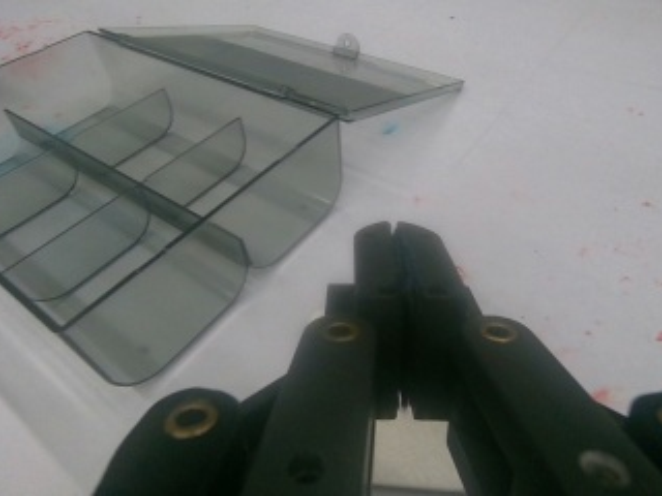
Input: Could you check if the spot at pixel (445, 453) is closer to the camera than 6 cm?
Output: no
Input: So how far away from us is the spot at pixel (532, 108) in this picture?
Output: 25.1 cm
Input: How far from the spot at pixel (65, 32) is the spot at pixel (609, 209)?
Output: 42.5 cm
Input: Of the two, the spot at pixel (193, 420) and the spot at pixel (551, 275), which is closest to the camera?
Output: the spot at pixel (193, 420)
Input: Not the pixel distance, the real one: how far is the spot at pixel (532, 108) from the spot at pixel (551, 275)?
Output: 12.6 cm
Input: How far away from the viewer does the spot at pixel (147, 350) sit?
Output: 16.4 cm
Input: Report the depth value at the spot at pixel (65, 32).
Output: 38.3 cm
